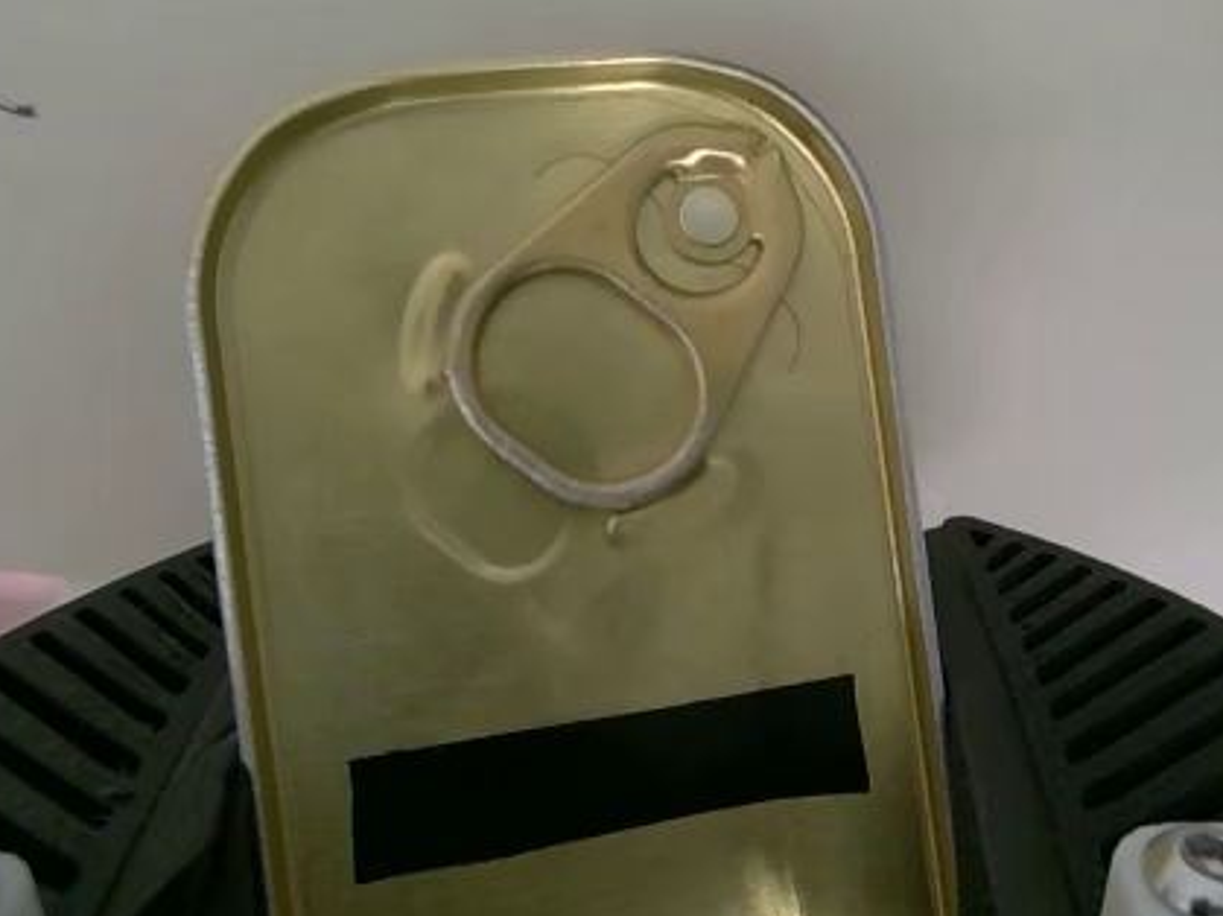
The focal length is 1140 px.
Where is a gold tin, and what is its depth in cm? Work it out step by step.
Location: (547, 374)
Edge pixels: (237, 665), (919, 590)
Size in the image = √((919 - 237)² + (665 - 590)²) = 686 px
Physical size ≈ 5.6 cm
Depth = focal length · physical size / size in the image = 1140 · 5.6 / 686 = 9.3 cm
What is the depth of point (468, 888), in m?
0.090
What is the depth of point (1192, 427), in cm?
16.4
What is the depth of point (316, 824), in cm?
8.8
